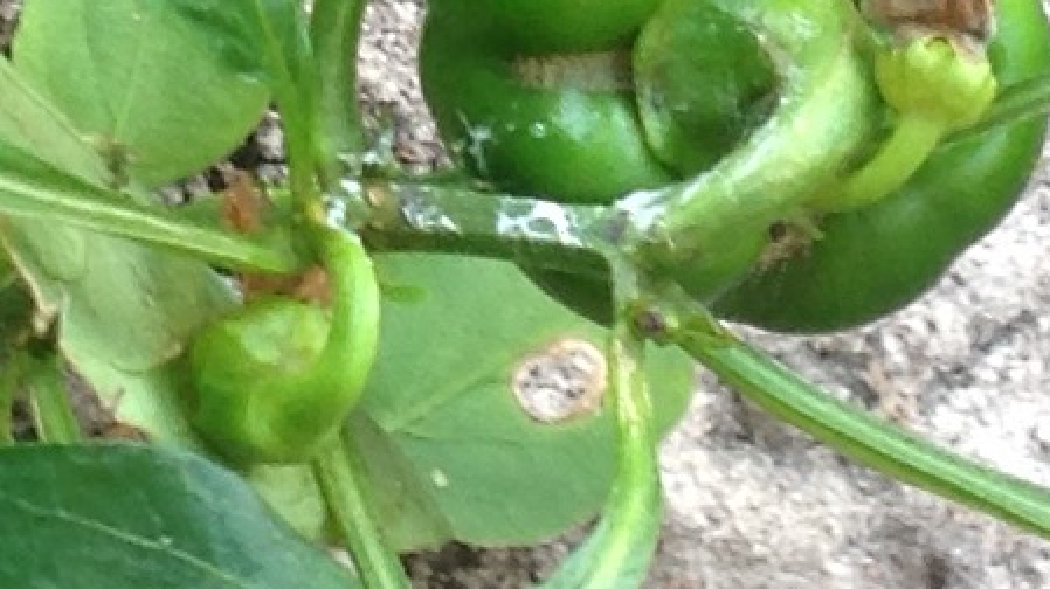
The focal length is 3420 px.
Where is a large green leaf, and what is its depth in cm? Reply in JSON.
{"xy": [492, 407], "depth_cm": 44.7}
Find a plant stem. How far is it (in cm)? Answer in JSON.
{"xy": [365, 536], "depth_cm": 36.6}
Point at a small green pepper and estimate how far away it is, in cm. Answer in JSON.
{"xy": [723, 26], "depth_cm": 35.6}
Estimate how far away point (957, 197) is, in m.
0.373
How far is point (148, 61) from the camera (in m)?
0.403
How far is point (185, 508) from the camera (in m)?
0.299
